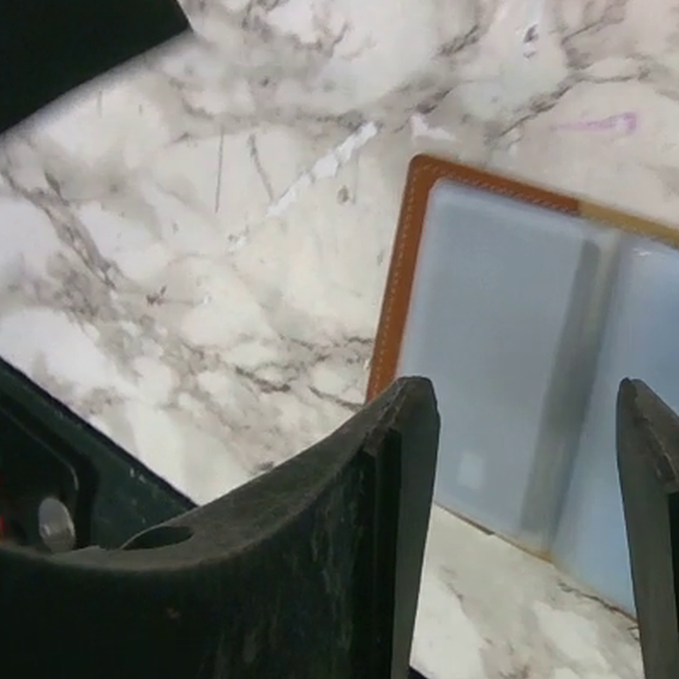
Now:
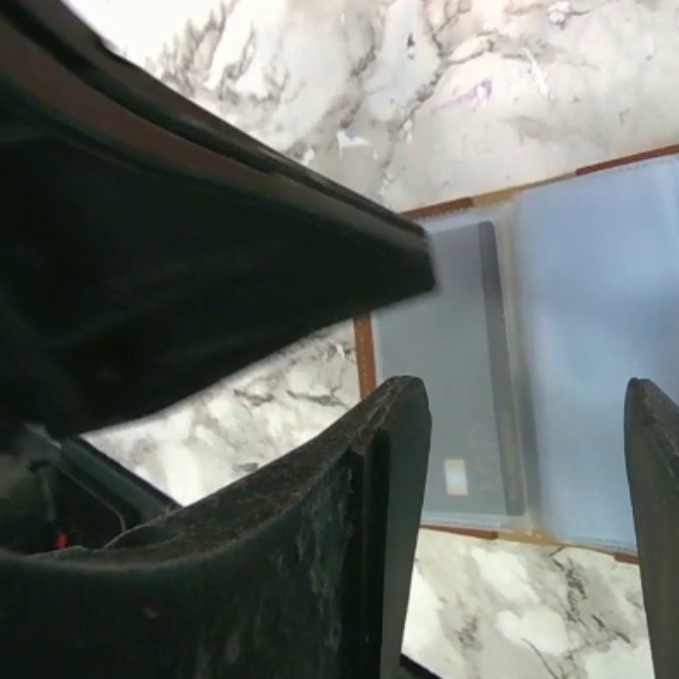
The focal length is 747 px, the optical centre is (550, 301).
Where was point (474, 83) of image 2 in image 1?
[613, 111]
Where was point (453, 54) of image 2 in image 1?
[589, 68]
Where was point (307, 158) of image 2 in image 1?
[366, 134]
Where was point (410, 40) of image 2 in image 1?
[531, 34]
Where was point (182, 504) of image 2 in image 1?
[154, 470]
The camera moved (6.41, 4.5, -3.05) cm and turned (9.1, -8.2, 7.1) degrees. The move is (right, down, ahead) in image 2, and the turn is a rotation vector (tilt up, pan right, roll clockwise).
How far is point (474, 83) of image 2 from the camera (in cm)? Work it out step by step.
In image 1: (613, 111)
Lens distortion: small
Without the rotation = (613, 111) rotated by (-9.1, 8.2, -7.1) degrees = (703, 218)
Parallax in x = 703 − 474 = 229 px
Pixels from centre = 703 − 550 = 153 px
Depth = (focal length × move right − pixels from centre × move ahead) / parallax = (747 × 6.41 − 153 × (-3.05)) / 229 = (4788.27 − (-466.65)) / 229 = 5254.92 / 229 = 22.9 cm
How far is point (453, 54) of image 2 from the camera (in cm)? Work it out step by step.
In image 1: (589, 68)
Lens distortion: small
Without the rotation = (589, 68) rotated by (-9.1, 8.2, -7.1) degrees = (673, 181)
Parallax in x = 673 − 453 = 220 px
Pixels from centre = 673 − 550 = 123 px
Depth = (focal length × move right − pixels from centre × move ahead) / parallax = (747 × 6.41 − 123 × (-3.05)) / 220 = (4788.27 − (-375.15)) / 220 = 5163.42 / 220 = 23.5 cm
